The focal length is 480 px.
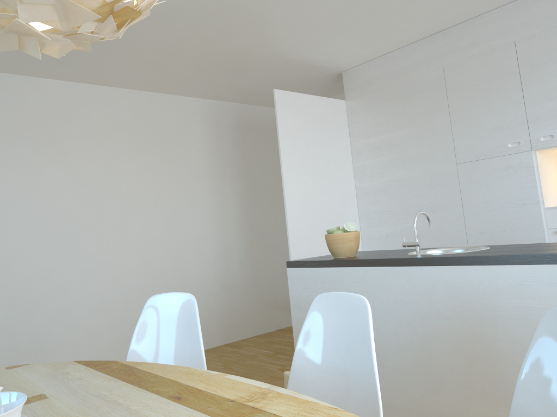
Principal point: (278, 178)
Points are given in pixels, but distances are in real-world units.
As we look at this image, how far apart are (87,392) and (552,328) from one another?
1249mm

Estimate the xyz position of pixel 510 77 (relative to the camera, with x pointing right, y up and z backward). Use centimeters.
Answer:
(178, 77, -369)

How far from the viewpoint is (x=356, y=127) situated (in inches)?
190

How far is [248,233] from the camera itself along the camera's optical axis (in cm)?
556

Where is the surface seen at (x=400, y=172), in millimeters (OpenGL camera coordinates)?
(1120, 53, -4434)

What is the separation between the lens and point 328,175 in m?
4.59

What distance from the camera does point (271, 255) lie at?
5738mm

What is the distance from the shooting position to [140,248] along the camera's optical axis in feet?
15.3

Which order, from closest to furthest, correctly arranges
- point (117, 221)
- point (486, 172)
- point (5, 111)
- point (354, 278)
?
point (354, 278) < point (486, 172) < point (5, 111) < point (117, 221)

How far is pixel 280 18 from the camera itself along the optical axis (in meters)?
3.57

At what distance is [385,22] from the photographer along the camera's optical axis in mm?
3832

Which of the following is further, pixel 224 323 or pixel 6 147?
pixel 224 323

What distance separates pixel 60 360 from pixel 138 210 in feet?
4.79

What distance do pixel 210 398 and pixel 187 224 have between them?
391 centimetres

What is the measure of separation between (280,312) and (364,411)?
430cm

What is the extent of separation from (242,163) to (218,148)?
36 cm

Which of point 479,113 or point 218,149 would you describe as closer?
point 479,113

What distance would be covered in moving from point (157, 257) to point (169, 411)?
375cm

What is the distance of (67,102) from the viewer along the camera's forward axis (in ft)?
14.5

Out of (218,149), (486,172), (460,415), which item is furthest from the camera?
(218,149)

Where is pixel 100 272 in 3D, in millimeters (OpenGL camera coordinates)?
(-1625, -865, -4392)

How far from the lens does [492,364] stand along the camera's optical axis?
1.98m

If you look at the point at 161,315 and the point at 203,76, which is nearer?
the point at 161,315
